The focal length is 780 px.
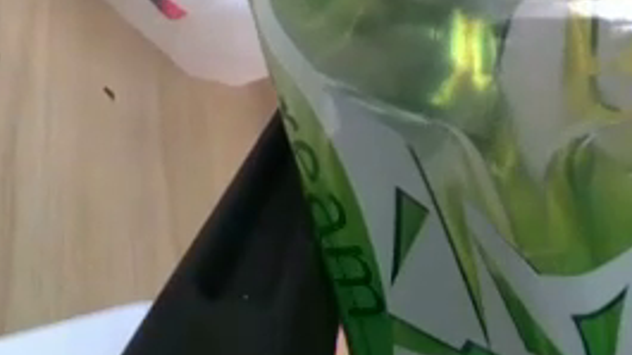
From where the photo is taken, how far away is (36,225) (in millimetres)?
233

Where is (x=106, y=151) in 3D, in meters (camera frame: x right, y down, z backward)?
(-0.068, -0.010, -0.282)

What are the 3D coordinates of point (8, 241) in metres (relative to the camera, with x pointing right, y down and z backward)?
(-0.076, 0.015, -0.220)

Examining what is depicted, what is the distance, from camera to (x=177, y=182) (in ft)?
1.08

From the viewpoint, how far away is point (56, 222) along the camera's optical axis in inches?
9.52

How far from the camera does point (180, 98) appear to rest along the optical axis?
1.199 ft

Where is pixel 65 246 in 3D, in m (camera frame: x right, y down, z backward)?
(-0.069, 0.019, -0.243)

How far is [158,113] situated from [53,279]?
0.393 ft

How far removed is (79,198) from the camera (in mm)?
257

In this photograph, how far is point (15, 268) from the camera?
219mm

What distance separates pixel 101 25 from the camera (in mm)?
313

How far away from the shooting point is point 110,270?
0.26 meters

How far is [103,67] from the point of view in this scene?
11.94 inches
